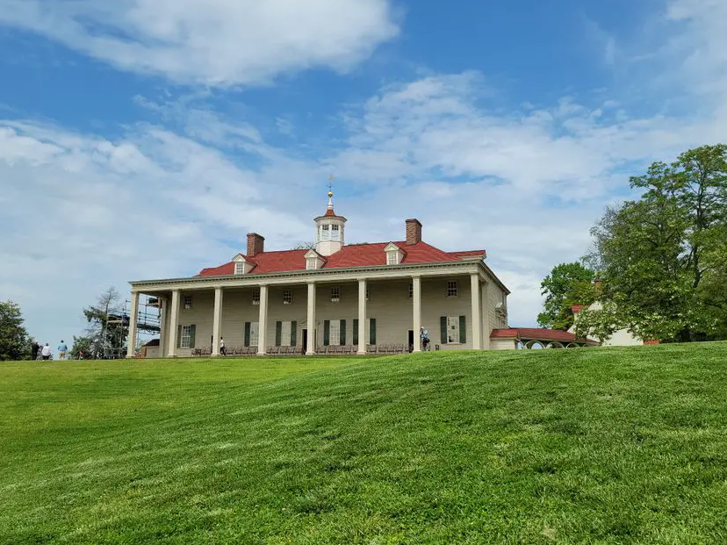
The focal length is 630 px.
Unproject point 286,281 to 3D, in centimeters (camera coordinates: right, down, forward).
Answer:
(-561, 66, 4584)

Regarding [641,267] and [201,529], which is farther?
[641,267]

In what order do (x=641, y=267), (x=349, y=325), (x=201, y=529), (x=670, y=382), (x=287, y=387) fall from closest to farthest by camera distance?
1. (x=201, y=529)
2. (x=670, y=382)
3. (x=287, y=387)
4. (x=641, y=267)
5. (x=349, y=325)

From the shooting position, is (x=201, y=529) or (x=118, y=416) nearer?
(x=201, y=529)

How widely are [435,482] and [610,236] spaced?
4695cm

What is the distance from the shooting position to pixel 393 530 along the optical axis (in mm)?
5263

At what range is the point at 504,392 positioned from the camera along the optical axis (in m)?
9.79

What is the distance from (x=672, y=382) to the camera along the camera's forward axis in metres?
9.17

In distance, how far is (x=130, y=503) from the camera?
22.9 feet

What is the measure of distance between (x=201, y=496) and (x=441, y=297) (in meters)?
38.7

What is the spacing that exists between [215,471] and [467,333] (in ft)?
121

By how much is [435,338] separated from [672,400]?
36.3 meters

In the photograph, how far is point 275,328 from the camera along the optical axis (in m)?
48.6

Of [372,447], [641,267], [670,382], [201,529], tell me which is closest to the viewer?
[201,529]

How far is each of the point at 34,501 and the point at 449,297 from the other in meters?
38.3

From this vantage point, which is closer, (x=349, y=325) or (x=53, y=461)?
(x=53, y=461)

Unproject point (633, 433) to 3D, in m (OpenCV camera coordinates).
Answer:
(2.95, 1.77, 6.99)

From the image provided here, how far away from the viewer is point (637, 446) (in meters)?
6.55

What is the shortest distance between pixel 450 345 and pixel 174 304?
21783 millimetres

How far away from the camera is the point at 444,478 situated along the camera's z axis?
6.29 metres

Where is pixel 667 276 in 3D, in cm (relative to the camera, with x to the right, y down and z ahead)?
(1506, 24, 3202)

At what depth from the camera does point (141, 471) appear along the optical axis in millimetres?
8441

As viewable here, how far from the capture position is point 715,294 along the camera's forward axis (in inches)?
1252
